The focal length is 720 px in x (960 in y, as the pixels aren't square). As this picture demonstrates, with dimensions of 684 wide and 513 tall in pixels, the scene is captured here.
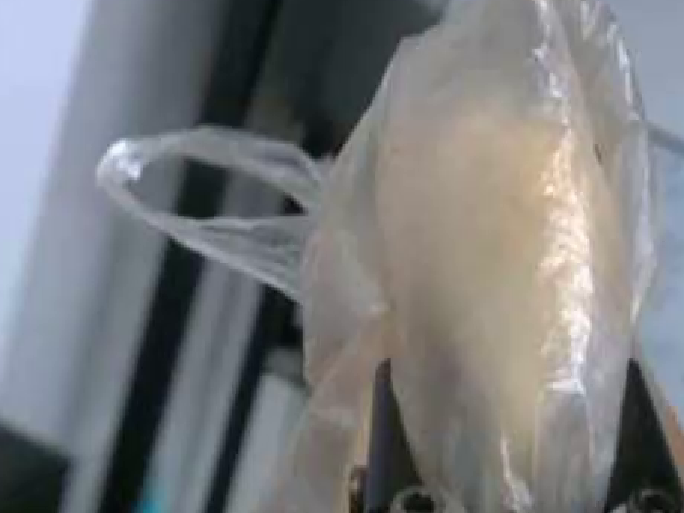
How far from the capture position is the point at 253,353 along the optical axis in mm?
1367

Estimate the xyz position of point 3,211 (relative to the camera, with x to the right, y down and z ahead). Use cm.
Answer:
(-30.2, -2.7, 70.2)

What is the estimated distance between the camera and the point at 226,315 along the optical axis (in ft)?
3.92

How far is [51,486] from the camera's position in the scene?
622 mm

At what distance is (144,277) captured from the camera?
0.90 metres

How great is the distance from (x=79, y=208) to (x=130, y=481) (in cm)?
23.7

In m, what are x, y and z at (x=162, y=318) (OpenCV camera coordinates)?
(-0.189, 0.053, 0.806)

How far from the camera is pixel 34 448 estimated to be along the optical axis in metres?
0.65

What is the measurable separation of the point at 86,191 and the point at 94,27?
0.12 meters

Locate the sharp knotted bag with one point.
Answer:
(501,243)

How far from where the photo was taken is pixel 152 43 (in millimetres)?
770

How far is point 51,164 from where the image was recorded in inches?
27.29

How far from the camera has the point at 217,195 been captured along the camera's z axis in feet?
2.66

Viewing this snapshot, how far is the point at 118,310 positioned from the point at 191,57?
229 mm
